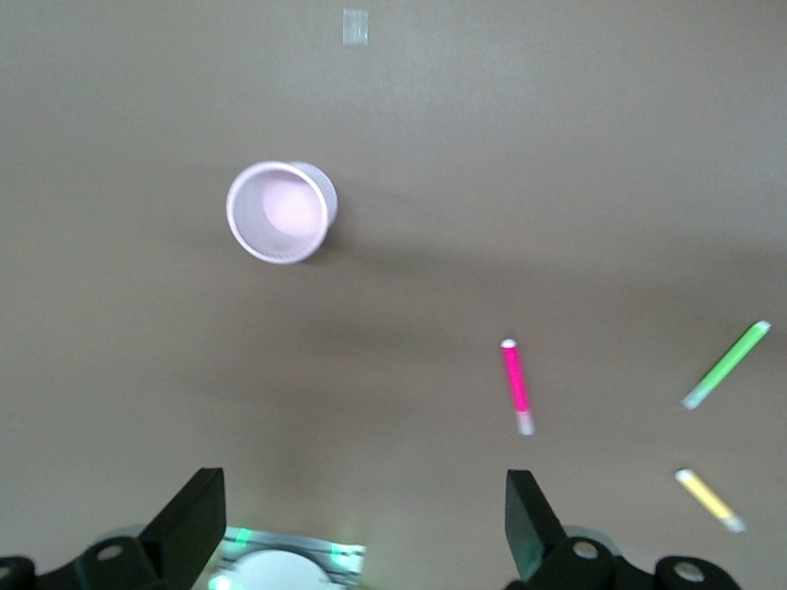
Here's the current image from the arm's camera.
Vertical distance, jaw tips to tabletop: 39.0 cm
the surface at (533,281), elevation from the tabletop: 0.0 cm
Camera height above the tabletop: 52.5 cm
